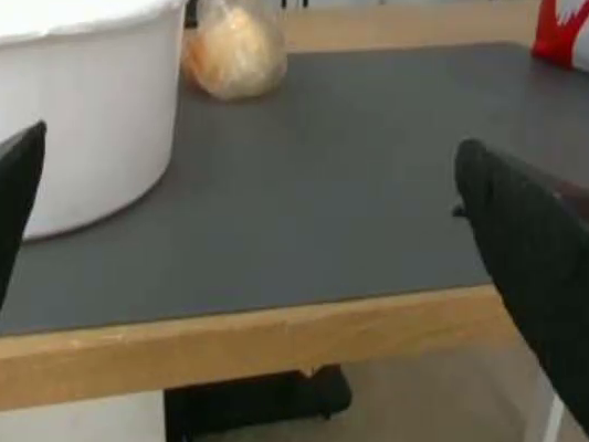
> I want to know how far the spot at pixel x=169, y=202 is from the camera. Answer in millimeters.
340
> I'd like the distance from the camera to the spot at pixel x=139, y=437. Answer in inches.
44.1
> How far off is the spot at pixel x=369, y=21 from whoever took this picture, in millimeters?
789
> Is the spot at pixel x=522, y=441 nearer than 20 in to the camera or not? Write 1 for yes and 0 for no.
0
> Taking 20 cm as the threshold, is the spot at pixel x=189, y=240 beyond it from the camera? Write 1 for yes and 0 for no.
1
